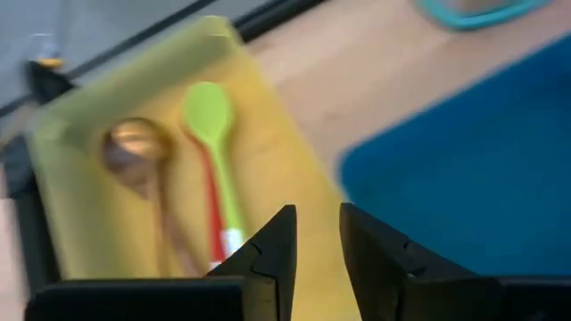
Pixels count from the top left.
Q: Please report the distance between the lens and the red handle near (215, 218).
A: Depth: 25.8 centimeters.
Q: The spot at (358, 243): more than 14 centimeters from the lens or not? Reply YES or NO.
A: NO
Q: Along the viewing direction, how far away is the wooden spoon near (135, 155)?
A: 27.0 centimeters or so.
Q: Which of the two, the spot at (349, 59) or the spot at (208, 292), is further from the camera?
A: The spot at (349, 59) sits farther back.
Q: Camera-to-green spoon near (212, 134) range?
A: 27.1 centimeters from the camera.
Q: Depth estimate for the spot at (495, 251), please.
A: About 22.5 centimeters from the camera.
Q: Measure how far the green spoon near (212, 134) and the red handle near (215, 218) are from each other.
A: Roughly 7.8 centimeters.
